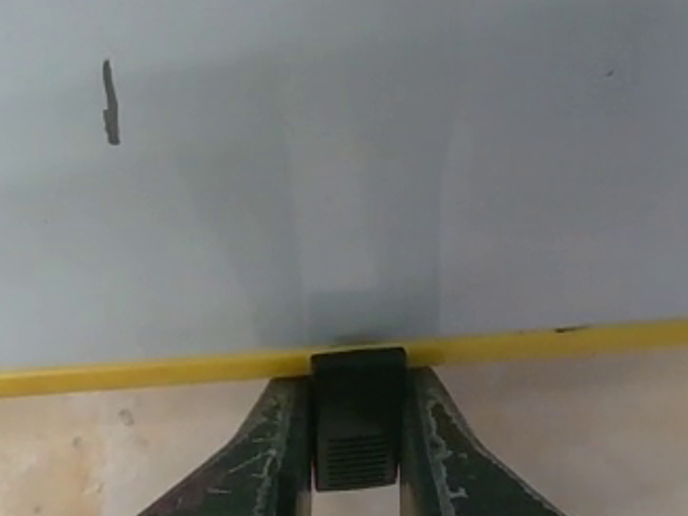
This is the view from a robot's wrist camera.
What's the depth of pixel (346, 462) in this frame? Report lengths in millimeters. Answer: About 139 millimeters.
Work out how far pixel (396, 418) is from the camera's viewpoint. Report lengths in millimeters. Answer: Roughly 136 millimeters from the viewpoint.
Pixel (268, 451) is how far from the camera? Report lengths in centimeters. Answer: It's about 10.1 centimeters away.
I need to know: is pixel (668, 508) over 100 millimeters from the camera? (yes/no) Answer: yes
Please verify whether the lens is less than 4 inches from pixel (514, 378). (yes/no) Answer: no
